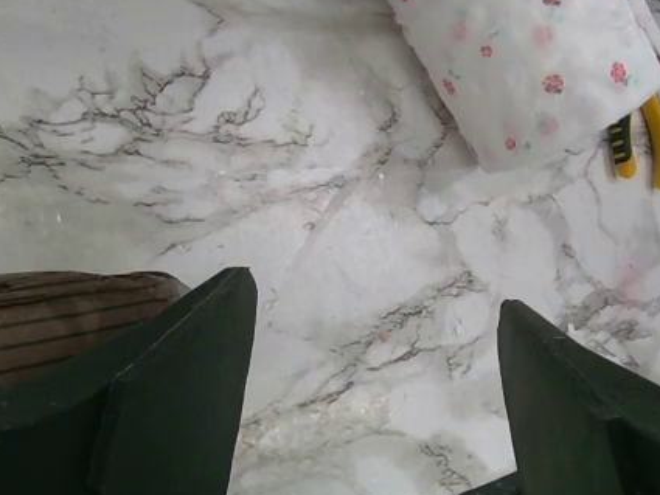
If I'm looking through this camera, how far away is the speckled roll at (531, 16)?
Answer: 26.4 cm.
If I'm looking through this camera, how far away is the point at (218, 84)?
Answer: 28.5 cm.
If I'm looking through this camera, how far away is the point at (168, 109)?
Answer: 27.4 cm.
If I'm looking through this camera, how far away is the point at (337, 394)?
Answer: 29.6 cm.
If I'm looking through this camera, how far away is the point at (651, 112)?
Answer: 43.6 cm.
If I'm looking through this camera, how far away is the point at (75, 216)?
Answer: 25.1 cm.
